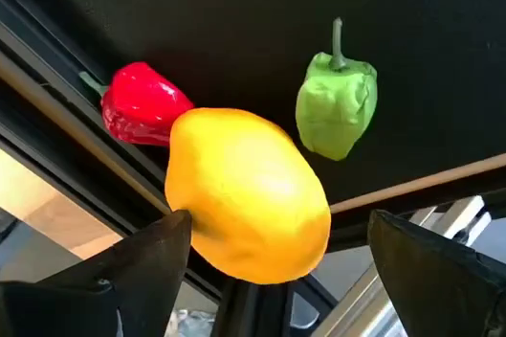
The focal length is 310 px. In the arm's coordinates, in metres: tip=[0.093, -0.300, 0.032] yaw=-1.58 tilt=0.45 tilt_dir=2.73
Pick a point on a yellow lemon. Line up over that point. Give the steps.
Yellow lemon: at (249, 194)
Going straight down, the gripper lands at: (270, 222)
Error right in the image ≈ -0.008 m
Error up in the image ≈ 0.011 m
Image right, in the arm's axes = (cos(yaw), sin(yaw)) = (cos(-1.58), sin(-1.58)) = (-0.009, -1.000)
Image up, in the arm's axes = (-sin(yaw), cos(yaw)) = (1.000, -0.009)
Move = error right * image right + error up * image up = -0.008 * (-0.009, -1.000) + 0.011 * (1.000, -0.009) = (0.011, 0.008) m
Target = tip + move = (0.093, -0.300) + (0.011, 0.008) = (0.104, -0.292) m
Length of the move = sqrt(0.011^2 + 0.008^2) = 0.014 m
Lined up to begin with (within 0.02 m)? 0.014 < 0.02, so yes
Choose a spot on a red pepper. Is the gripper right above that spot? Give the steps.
Red pepper: at (139, 106)
Going straight down, the gripper lands at: (270, 222)
Error right in the image ≈ -0.058 m
Error up in the image ≈ 0.021 m
Image right, in the arm's axes = (cos(yaw), sin(yaw)) = (cos(-1.58), sin(-1.58)) = (-0.009, -1.000)
Image up, in the arm's axes = (-sin(yaw), cos(yaw)) = (1.000, -0.009)
Move = error right * image right + error up * image up = -0.058 * (-0.009, -1.000) + 0.021 * (1.000, -0.009) = (0.022, 0.058) m
Target = tip + move = (0.093, -0.300) + (0.022, 0.058) = (0.115, -0.242) m
Length of the move = sqrt(0.022^2 + 0.058^2) = 0.062 m
Lined up (within 0.02 m)? 0.062 >= 0.02, so no
